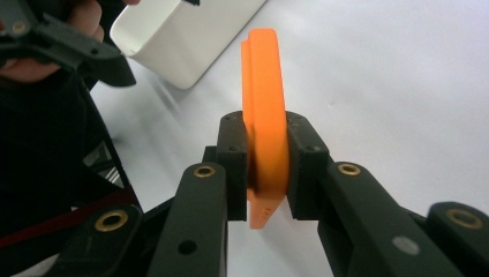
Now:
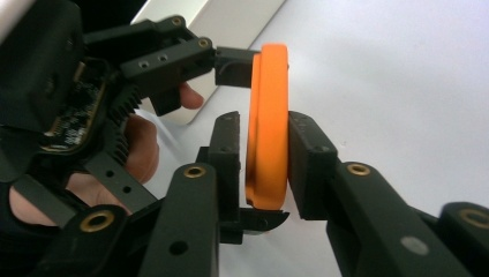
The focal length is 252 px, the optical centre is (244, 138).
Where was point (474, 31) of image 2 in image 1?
out of view
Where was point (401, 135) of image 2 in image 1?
[387, 94]
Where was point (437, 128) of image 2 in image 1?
[421, 87]
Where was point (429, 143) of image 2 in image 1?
[412, 101]
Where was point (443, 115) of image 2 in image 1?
[428, 75]
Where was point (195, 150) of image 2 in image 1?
[194, 113]
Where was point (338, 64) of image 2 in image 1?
[333, 30]
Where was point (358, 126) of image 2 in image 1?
[346, 87]
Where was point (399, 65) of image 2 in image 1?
[391, 29]
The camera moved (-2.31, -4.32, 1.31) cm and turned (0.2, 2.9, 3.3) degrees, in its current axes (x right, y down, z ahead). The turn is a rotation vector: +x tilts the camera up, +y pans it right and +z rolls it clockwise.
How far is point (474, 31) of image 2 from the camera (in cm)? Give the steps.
In image 1: out of view, so can't triangulate
Estimated depth ~ 21.8 cm
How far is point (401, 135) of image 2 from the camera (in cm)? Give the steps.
In image 1: (387, 94)
Lens distortion: small
Corrected for the turn = (387, 94) rotated by (-0.2, -2.9, -3.3) degrees = (368, 88)
Parallax in y = 88 - 135 = -47 px
Pixels from centre = 88 - 138 = -50 px
Depth = (focal length * move down - pixels from centre * move ahead) / parallax = (252 * (-4.32) - (-50) * 1.31) / (-47) = (-1088.64 - (-65.5)) / (-47) = -1023.14 / (-47) = 21.8 cm
